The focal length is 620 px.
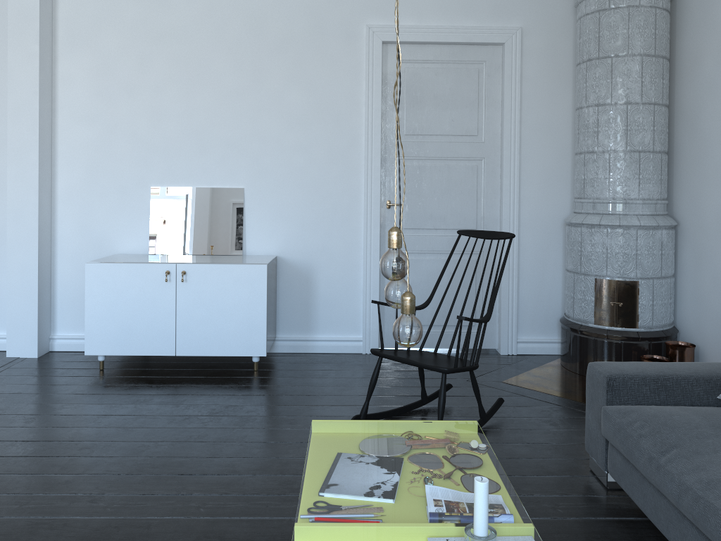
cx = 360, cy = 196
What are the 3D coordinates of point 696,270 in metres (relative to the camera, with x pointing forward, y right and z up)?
(3.98, 2.15, -0.48)

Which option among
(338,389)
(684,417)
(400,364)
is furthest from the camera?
(400,364)

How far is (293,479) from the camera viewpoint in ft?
8.67

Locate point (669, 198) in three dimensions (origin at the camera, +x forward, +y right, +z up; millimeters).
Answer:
(4322, 2152, -12)

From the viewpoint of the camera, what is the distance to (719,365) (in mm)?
2688

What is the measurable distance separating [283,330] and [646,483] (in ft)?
9.67

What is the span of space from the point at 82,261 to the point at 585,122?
12.4 ft

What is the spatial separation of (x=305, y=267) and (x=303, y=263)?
3cm

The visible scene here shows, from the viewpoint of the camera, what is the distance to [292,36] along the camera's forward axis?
466 cm

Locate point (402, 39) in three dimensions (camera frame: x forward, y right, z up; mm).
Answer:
(4645, 314, 1174)

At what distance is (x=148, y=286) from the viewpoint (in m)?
4.11

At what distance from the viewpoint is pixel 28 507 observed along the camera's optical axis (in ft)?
7.83

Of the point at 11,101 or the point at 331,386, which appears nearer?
the point at 331,386

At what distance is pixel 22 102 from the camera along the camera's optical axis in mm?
4438

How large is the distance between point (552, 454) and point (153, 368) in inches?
105

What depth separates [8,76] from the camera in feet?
14.5

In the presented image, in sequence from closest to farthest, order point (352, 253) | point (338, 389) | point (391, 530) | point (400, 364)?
point (338, 389)
point (400, 364)
point (352, 253)
point (391, 530)

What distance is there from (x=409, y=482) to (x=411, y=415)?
683 centimetres

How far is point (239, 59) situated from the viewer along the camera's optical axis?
466 centimetres

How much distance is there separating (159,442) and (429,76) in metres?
3.11

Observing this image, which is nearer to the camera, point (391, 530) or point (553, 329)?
point (553, 329)

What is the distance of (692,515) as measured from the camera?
6.06ft
